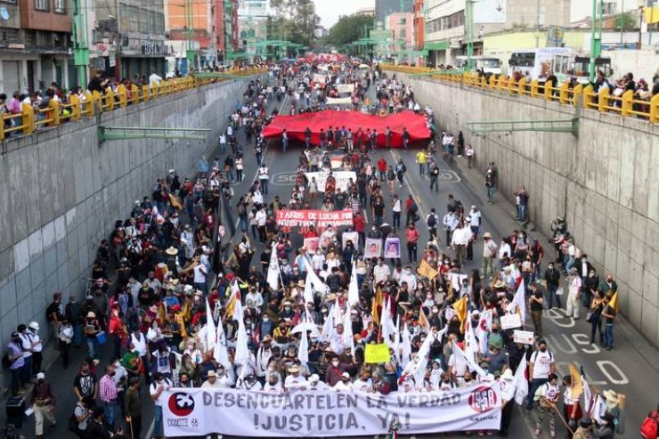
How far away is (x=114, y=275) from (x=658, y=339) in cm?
1512

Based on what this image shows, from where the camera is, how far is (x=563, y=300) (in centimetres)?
2533

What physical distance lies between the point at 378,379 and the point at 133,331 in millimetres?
5531

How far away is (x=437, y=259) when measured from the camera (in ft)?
86.2

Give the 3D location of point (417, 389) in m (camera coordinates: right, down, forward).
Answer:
(1.61, 3.12, 17.08)

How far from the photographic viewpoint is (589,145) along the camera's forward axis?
91.5 ft

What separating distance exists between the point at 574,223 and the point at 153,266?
13008 mm

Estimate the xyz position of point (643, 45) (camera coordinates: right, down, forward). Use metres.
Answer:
(22.47, -12.43, 66.78)

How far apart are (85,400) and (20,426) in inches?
62.9

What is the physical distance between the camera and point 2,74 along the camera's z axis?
43457 mm

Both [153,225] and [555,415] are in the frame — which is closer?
[555,415]

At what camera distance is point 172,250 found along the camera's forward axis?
2707 cm

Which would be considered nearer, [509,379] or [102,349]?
[509,379]

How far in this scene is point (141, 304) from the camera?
22.4 metres

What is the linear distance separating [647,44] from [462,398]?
56341 millimetres

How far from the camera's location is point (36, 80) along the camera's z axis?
49.4 metres

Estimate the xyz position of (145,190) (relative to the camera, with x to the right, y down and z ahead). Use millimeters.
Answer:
(-6903, -1103, 34994)

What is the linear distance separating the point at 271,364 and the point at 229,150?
1474 inches

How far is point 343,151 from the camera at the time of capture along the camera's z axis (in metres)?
49.6

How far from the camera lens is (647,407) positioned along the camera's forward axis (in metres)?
18.0

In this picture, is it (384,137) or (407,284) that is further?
(384,137)

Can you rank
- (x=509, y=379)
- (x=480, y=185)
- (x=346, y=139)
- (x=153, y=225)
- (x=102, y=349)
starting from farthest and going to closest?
(x=346, y=139), (x=480, y=185), (x=153, y=225), (x=102, y=349), (x=509, y=379)

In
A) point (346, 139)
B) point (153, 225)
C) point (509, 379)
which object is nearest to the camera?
point (509, 379)
